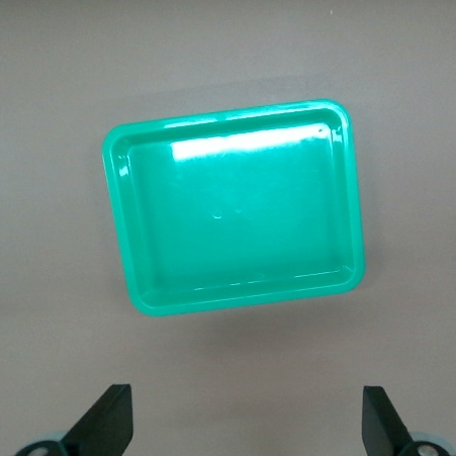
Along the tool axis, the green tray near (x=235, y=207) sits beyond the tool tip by 400 millimeters.
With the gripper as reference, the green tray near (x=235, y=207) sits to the left.
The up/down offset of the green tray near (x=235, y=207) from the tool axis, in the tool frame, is 83 millimeters up.
